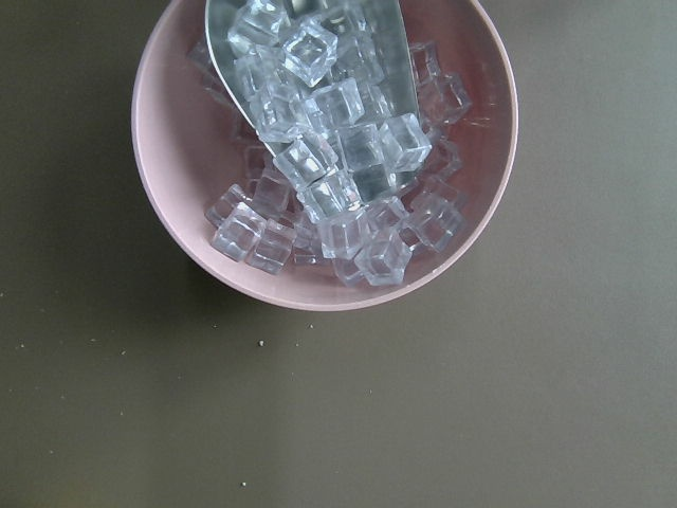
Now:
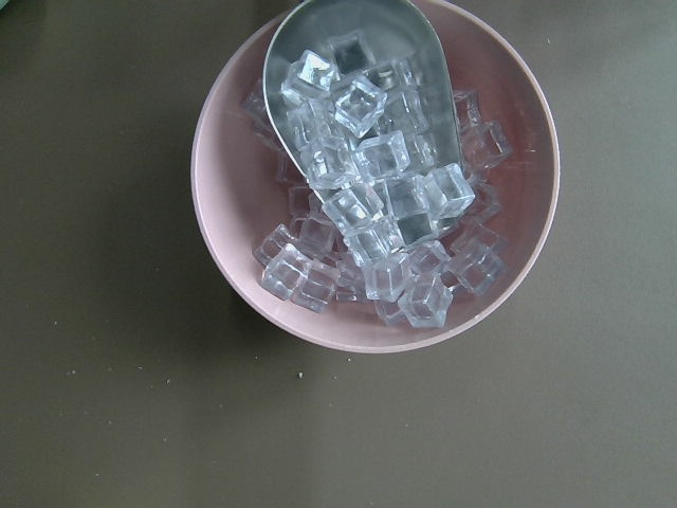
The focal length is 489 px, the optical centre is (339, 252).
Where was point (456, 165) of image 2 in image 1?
[413, 115]
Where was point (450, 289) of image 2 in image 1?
[410, 248]
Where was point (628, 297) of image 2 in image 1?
[591, 257]
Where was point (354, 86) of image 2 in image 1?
[305, 31]
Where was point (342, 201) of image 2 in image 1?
[294, 154]
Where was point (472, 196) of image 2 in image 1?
[429, 146]
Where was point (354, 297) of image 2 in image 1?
[314, 260]
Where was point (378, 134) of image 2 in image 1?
[330, 83]
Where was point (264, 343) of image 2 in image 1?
[223, 311]
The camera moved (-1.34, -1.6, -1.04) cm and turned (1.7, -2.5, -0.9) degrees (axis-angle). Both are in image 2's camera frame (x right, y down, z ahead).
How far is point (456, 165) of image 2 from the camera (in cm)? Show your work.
In image 1: (413, 115)
Lens distortion: small
Corrected for the turn = (413, 115) rotated by (-1.7, 2.5, 0.9) degrees = (436, 131)
Parallax in y = 131 - 165 = -34 px
Pixels from centre = 131 - 252 = -121 px
Depth = (focal length * move down - pixels from centre * move ahead) / parallax = (489 * (-1.6) - (-121) * (-1.04)) / (-34) = (-782.4 - 125.84) / (-34) = -908.24 / (-34) = 26.7 cm
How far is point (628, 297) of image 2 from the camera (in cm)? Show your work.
In image 1: (591, 257)
Lens distortion: small
Corrected for the turn = (591, 257) rotated by (-1.7, 2.5, 0.9) degrees = (619, 276)
Parallax in y = 276 - 297 = -21 px
Pixels from centre = 276 - 252 = 24 px
Depth = (focal length * move down - pixels from centre * move ahead) / parallax = (489 * (-1.6) - 24 * (-1.04)) / (-21) = (-782.4 - (-24.96)) / (-21) = -757.44 / (-21) = 36.1 cm
